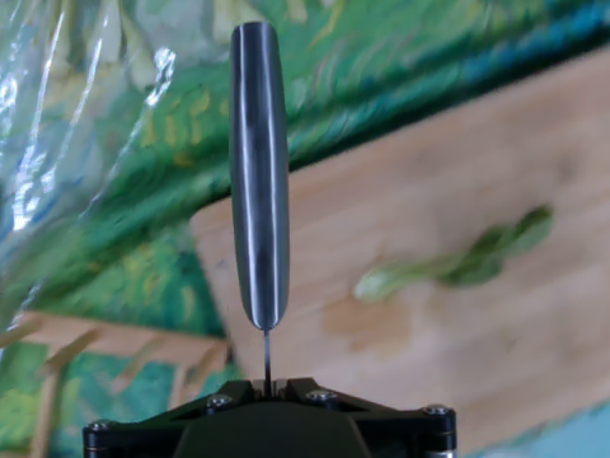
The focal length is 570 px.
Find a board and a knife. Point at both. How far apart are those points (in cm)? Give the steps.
Board: at (575, 191), depth ≈ 40.9 cm
Knife: at (261, 178), depth ≈ 16.1 cm
Gap across the image ≈ 21.8 cm
Depth gap = 40.9 - 16.1 = 24.8 cm
Straight-line distance = √(gap across the image² + depth gap²) = √(21.8² + 24.8²) = 33.0 cm
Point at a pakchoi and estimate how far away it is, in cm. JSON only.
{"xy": [460, 260], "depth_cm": 41.0}
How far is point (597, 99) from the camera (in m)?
0.405
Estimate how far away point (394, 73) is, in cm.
42.0
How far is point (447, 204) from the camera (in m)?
0.409
